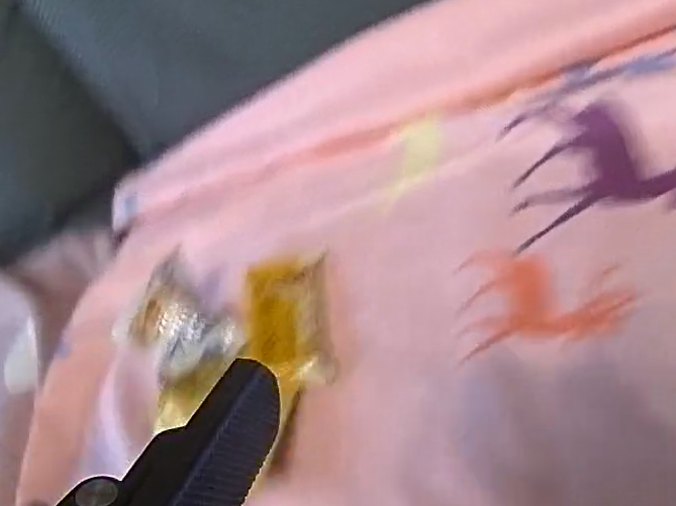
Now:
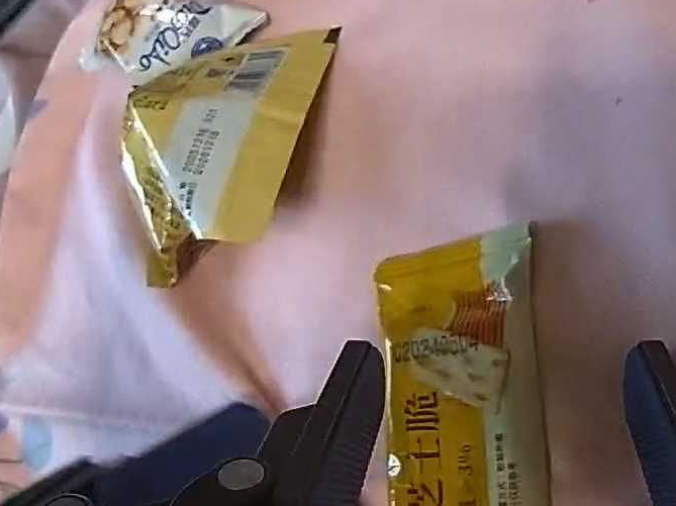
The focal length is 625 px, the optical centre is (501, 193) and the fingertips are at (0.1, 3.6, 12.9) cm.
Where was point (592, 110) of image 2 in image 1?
[453, 441]
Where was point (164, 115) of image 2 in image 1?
[183, 402]
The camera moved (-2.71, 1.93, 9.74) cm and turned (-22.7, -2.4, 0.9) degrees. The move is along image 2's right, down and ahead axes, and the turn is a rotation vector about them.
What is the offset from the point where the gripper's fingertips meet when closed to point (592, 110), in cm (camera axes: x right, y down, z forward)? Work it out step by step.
Same point in image 1: (453, 441)
Lens distortion: large, but it has little effect on this depth
Without the rotation = (453, 441) rotated by (22.7, 2.4, -0.9) degrees = (484, 182)
Parallax in x = 484 - 592 = -108 px
Pixels from centre = 484 - 501 = -17 px
Depth = (focal length * move right - pixels from centre * move ahead) / parallax = (625 * (-2.71) - (-17) * 9.74) / (-108) = (-1693.75 - (-165.58)) / (-108) = -1528.17 / (-108) = 14.1 cm
Right of the camera = (x - centre x) * depth / focal length = (592 - 501) * 14.1 / 625 = 2.1 cm
Down from the camera = (y - centre y) * depth / focal length = (110 - 193) * 14.1 / 625 = -1.9 cm
From the fingertips = (right, down, depth) - fingertips = (2.1, -1.9, 14.1) - (0.1, 3.6, 12.9) = (2.0, -5.5, 1.2) cm
Would closing now pinch that exact spot? no
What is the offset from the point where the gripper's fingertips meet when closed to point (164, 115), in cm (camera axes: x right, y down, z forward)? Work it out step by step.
Same point in image 1: (183, 402)
Lens distortion: too large to triangulate
Estimated depth ~ 16.7 cm
Right of the camera ~ -10.1 cm
Down from the camera ~ -2.4 cm
From the fingertips = (right, down, depth) - fingertips = (-10.1, -2.4, 16.7) - (0.1, 3.6, 12.9) = (-10.2, -6.0, 3.8) cm
Would closing now pinch that exact spot? no
